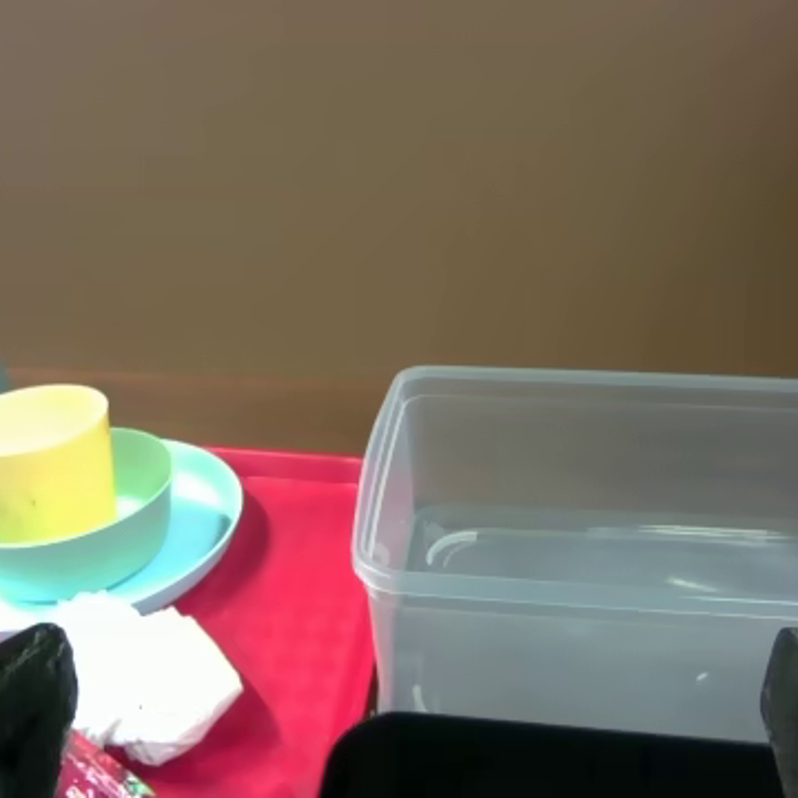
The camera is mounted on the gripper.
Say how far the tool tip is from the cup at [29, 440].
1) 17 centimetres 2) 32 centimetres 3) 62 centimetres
2)
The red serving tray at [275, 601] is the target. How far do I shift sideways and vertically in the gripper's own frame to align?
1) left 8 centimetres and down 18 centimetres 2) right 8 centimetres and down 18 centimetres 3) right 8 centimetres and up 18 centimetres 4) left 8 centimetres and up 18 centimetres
1)
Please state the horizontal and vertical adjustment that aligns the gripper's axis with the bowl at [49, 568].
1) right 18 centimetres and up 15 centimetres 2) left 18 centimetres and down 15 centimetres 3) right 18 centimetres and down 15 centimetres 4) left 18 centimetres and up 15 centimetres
2)
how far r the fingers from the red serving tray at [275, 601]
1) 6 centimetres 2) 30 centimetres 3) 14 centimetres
2)
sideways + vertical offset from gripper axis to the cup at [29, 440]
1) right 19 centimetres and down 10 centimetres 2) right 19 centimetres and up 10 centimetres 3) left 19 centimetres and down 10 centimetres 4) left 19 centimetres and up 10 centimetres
3)
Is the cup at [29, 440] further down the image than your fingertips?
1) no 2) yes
1)
